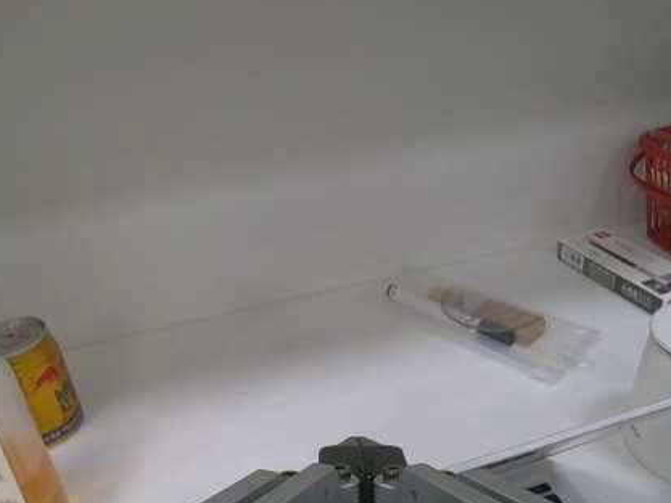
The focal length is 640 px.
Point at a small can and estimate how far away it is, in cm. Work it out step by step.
Location: (23, 341)
Endpoints: (1, 322), (77, 428)
Apparent span = sqrt((77 - 1)^2 + (428 - 322)^2) = 130 px
True span ≈ 10.1 cm
Depth = focal length * true span / apparent span = 640 * 10.1 / 130 = 49.7 cm
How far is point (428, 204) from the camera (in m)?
0.656
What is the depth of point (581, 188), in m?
0.699
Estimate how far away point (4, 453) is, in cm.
35.9
